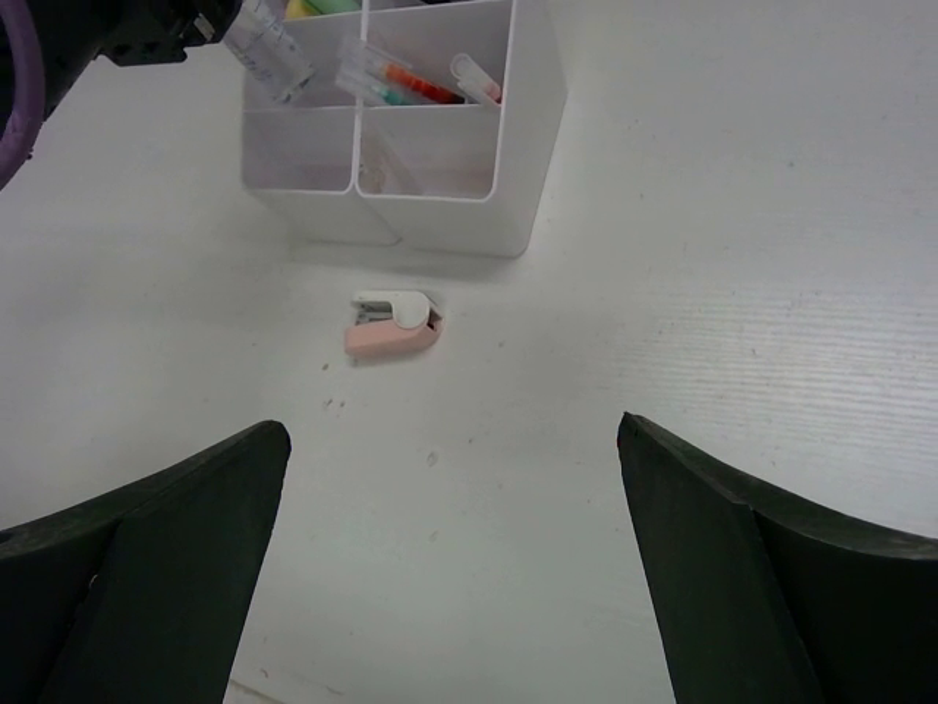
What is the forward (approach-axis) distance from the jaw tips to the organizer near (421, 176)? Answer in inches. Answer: The organizer near (421, 176): 10.7 in.
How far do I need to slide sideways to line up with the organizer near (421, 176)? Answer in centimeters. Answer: For the organizer near (421, 176): 2.9 cm left.
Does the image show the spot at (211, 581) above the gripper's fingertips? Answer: No.
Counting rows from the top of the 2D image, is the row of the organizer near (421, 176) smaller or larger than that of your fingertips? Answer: The row number is smaller for the organizer near (421, 176).
